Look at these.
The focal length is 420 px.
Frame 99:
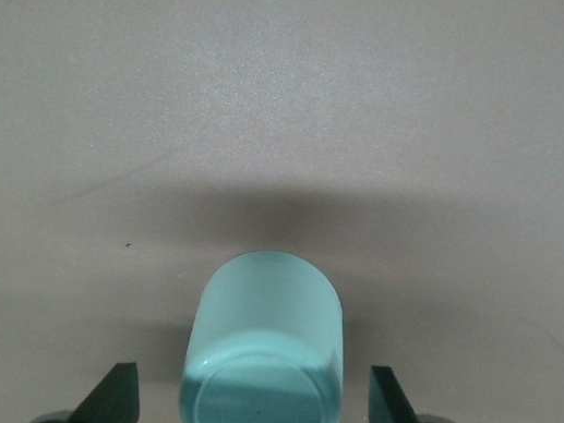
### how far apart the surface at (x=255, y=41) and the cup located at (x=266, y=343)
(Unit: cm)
about 13.7 centimeters

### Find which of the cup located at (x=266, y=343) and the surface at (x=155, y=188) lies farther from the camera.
the surface at (x=155, y=188)

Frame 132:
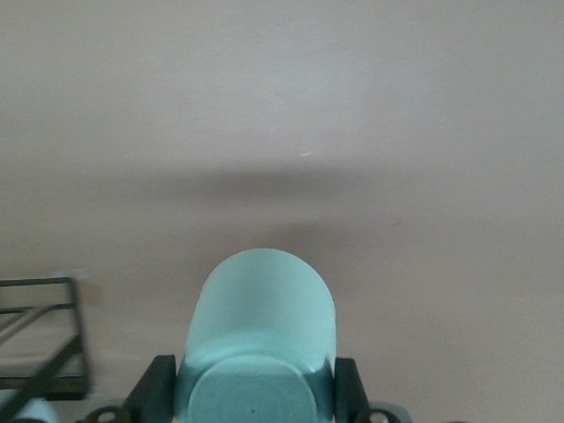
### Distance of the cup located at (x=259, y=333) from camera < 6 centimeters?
no

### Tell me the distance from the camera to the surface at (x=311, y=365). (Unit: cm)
about 14.0 centimeters

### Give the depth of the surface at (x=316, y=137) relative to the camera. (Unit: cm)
about 39.2 centimeters

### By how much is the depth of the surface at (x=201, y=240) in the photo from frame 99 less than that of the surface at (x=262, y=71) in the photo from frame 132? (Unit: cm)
16.7 centimeters

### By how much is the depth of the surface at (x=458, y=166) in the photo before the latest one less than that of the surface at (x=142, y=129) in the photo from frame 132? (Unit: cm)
18.3 centimeters

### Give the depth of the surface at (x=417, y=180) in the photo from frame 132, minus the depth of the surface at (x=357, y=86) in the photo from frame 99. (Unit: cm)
20.0 centimeters

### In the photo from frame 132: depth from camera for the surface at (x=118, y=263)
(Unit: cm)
about 41.3 centimeters

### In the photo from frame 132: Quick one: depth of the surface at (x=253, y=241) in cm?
about 41.1 centimeters

